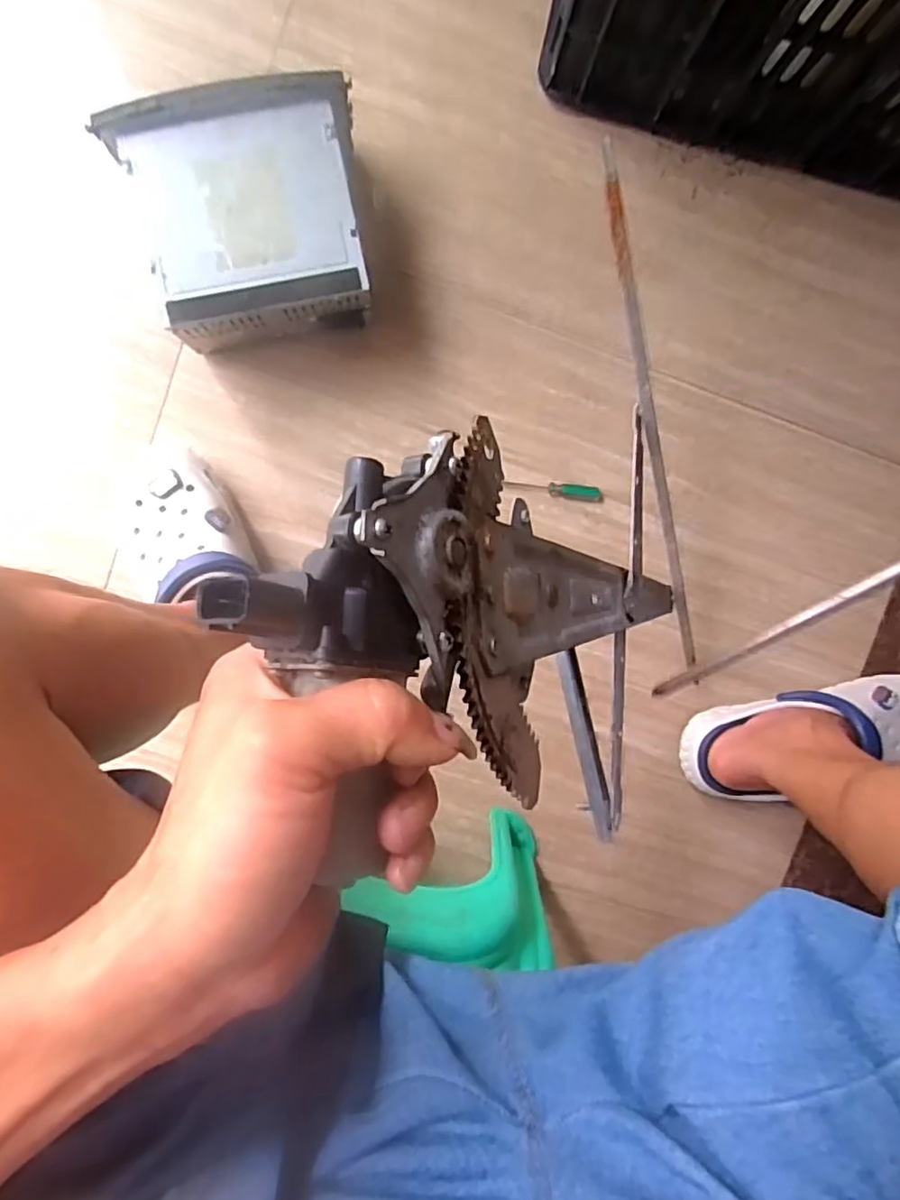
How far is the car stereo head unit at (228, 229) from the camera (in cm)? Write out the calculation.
Endpoints: (88, 132), (348, 81)
Actual size ≈ 24.4 cm
Size in the image = sqrt((348 - 88)^2 + (132 - 81)^2) = 265 px
Focal length ≈ 640 px
Depth = focal length * actual size / size in the image = 640 * 24.4 / 265 = 58.9 cm
